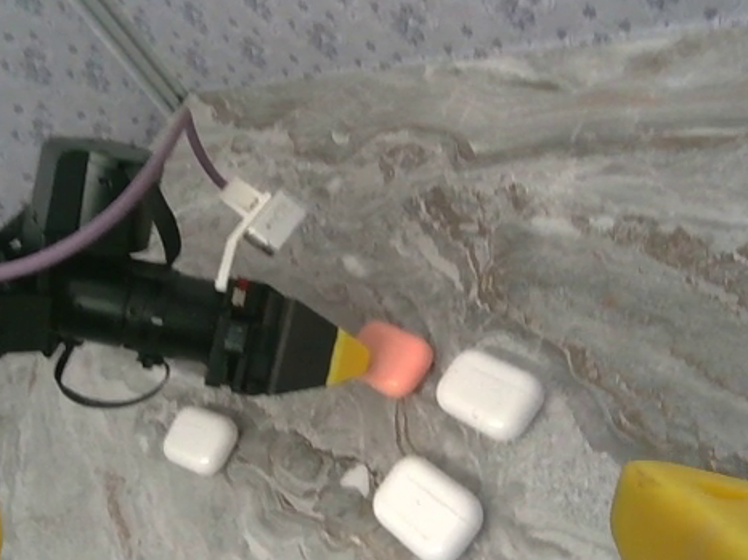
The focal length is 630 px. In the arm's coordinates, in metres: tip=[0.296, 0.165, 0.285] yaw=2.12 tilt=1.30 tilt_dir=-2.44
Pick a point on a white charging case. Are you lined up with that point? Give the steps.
White charging case: pixel (419, 504)
Going straight down, the gripper lands: below the image
Offset right in the image: about -0.061 m
Offset up in the image: about 0.116 m
Image right, in the arm's axes = (cos(yaw), sin(yaw)) = (cos(2.12), sin(2.12)) = (-0.522, 0.853)
Image up, in the arm's axes = (-sin(yaw), cos(yaw)) = (-0.853, -0.522)
Move = offset right * image right + offset up * image up = -0.061 * (-0.522, 0.853) + 0.116 * (-0.853, -0.522) = (-0.067, -0.113) m
Target = tip + move = (0.296, 0.165) + (-0.067, -0.113) = (0.229, 0.052) m
Length of the move = sqrt((-0.067)^2 + (-0.113)^2) = 0.131 m
Lined up (within 0.02 m)? 0.131 >= 0.02, so no
